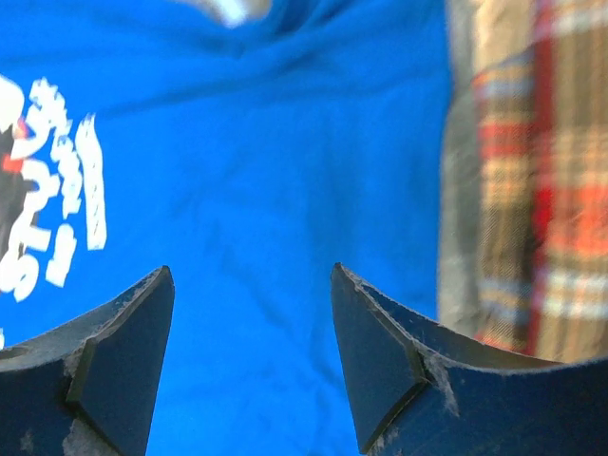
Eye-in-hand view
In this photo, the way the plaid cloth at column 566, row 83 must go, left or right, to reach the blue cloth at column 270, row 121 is left.
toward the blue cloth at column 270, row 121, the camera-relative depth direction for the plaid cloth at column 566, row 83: farther
